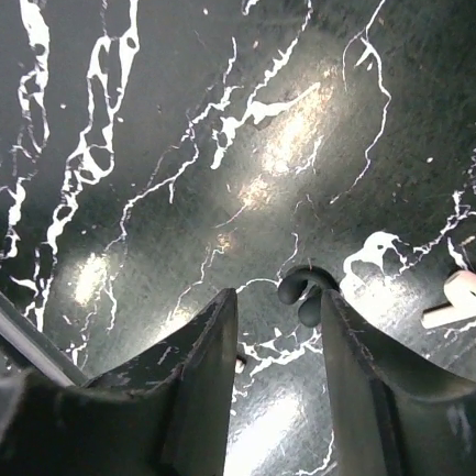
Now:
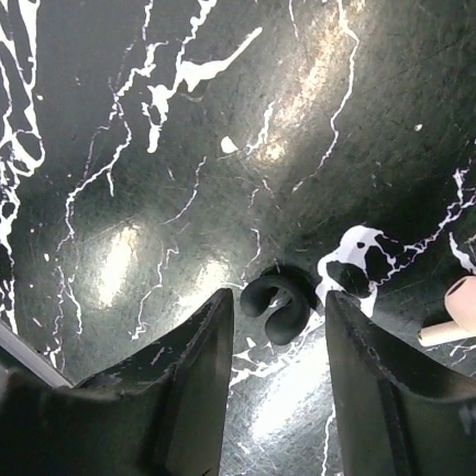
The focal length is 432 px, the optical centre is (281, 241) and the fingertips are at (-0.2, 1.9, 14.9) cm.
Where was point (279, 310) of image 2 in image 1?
[309, 299]
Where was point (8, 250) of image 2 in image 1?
[53, 249]
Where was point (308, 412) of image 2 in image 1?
[321, 396]
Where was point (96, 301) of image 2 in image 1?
[133, 298]
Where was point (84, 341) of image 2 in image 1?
[113, 336]
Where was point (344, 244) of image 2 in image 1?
[367, 246]
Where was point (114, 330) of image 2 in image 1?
[147, 325]
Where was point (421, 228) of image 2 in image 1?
[427, 234]
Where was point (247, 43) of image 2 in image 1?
[307, 92]
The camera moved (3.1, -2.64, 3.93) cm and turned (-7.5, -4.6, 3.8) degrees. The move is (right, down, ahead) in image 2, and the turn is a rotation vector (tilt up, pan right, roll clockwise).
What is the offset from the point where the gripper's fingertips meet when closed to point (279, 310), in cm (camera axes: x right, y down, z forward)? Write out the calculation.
Match in image 1: (309, 299)
Lens distortion: small
Without the rotation = (309, 299) rotated by (7.5, 4.6, -3.8) degrees = (346, 239)
Disparity in y = 239 − 310 = -71 px
Pixels from centre = 239 − 241 = -2 px
Depth = (focal length × move down − pixels from centre × move ahead) / disparity = (432 × (-2.64) − (-2) × 3.93) / (-71) = (-1140.48 − (-7.86)) / (-71) = -1132.62 / (-71) = 16.0 cm
Right of the camera = (x − centre x) × depth / focal length = (279 − 281) × 16.0 / 432 = -0.1 cm
Down from the camera = (y − centre y) × depth / focal length = (310 − 241) × 16.0 / 432 = 2.6 cm
Offset = (right, down, depth) − fingertips = (-0.1, 2.6, 16.0) − (-0.2, 1.9, 14.9) = (0.1, 0.7, 1.1) cm
Between the fingers? maybe
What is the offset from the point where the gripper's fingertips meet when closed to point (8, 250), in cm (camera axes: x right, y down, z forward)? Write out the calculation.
Match in image 1: (53, 249)
Lens distortion: small
Without the rotation = (53, 249) rotated by (7.5, 4.6, -3.8) degrees = (94, 207)
Disparity in x = 94 − 8 = 86 px
Pixels from centre = 94 − 281 = -187 px
Depth = (focal length × move right − pixels from centre × move ahead) / disparity = (432 × 3.1 − (-187) × 3.93) / 86 = (1339.2 − (-734.91)) / 86 = 2074.11 / 86 = 24.1 cm
Right of the camera ≈ -15.4 cm
Down from the camera ≈ 0.5 cm
Offset = (right, down, depth) − fingertips = (-15.4, 0.5, 24.1) − (-0.2, 1.9, 14.9) = (-15.2, -1.4, 9.2) cm
Between the fingers? no
